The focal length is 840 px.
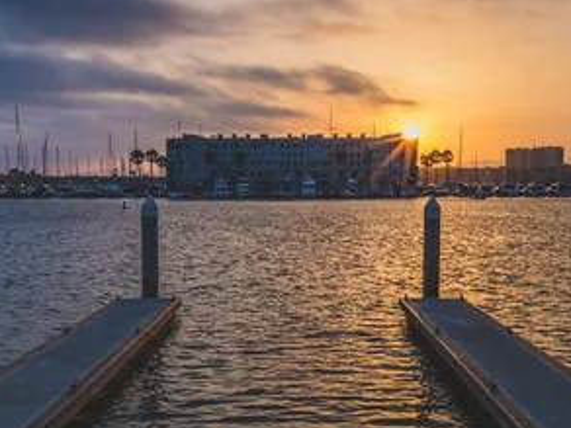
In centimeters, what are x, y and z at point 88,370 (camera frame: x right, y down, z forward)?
(-343, 273, 1464)

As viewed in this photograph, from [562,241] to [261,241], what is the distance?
814 inches

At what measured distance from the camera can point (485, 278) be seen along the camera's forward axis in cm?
3438

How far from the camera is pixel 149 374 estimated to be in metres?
16.8

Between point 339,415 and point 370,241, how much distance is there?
45.1 meters

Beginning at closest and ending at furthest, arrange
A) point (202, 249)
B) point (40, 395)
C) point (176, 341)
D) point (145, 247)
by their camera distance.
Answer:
point (40, 395) → point (176, 341) → point (145, 247) → point (202, 249)

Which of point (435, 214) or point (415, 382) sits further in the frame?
point (435, 214)

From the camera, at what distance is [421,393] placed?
1503cm

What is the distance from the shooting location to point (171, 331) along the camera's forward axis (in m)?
21.5

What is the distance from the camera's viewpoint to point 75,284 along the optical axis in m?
32.4

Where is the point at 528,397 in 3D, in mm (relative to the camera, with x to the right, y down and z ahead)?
(3630, 2746, 12499)

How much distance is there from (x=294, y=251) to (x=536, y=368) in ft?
114

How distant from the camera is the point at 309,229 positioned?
73919 millimetres

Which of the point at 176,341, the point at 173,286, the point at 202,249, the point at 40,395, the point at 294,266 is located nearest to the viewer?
the point at 40,395

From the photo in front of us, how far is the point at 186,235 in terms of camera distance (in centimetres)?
6469

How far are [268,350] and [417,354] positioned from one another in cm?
331

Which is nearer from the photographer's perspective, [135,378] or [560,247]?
[135,378]

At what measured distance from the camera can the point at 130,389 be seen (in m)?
15.4

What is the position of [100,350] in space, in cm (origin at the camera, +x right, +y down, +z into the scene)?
(-361, 268, 1642)

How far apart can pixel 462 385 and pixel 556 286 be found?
17.4 meters

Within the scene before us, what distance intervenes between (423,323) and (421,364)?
269 centimetres

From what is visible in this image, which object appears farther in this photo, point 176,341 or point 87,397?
point 176,341

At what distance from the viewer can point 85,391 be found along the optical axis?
541 inches
